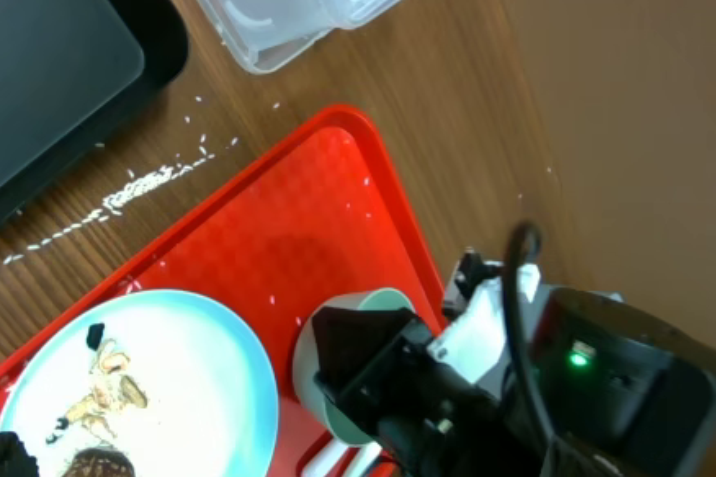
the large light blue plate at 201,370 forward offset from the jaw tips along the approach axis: 0.22 metres
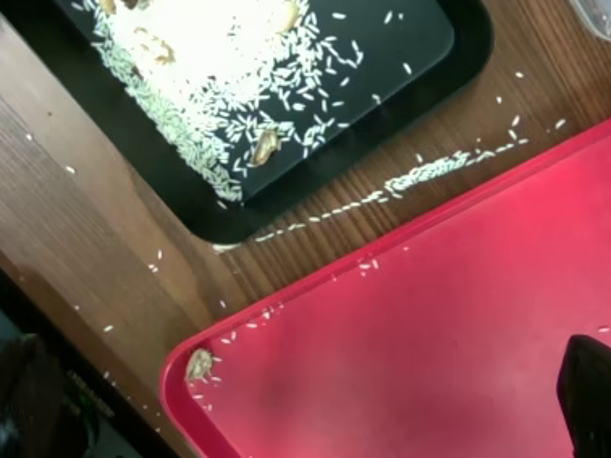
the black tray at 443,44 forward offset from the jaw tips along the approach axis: 0.22 metres
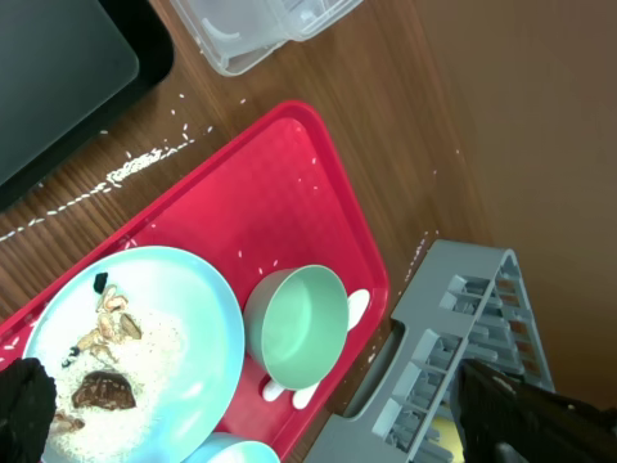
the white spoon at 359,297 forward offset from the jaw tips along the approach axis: 0.34 metres
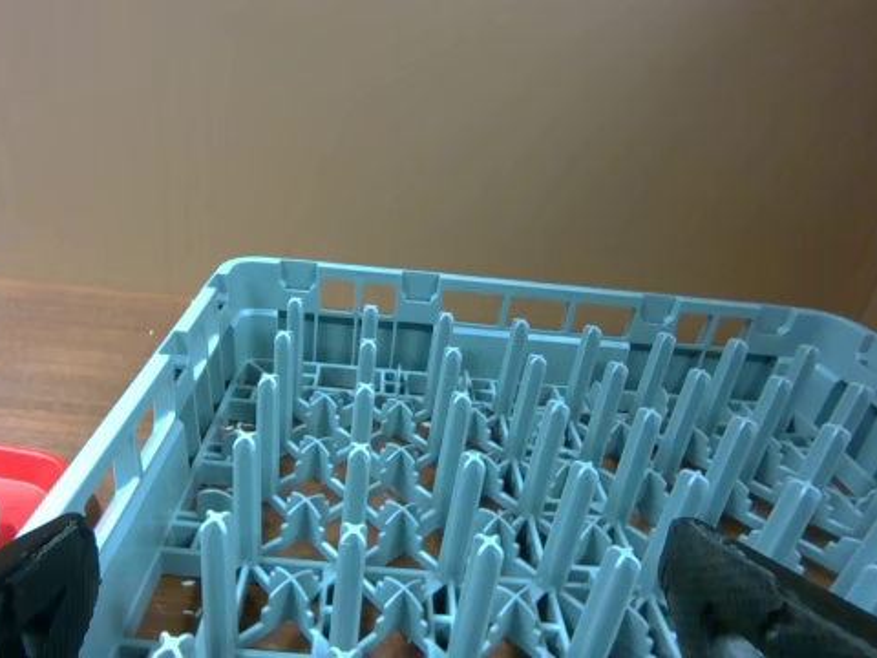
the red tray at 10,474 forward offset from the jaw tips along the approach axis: 0.21 metres
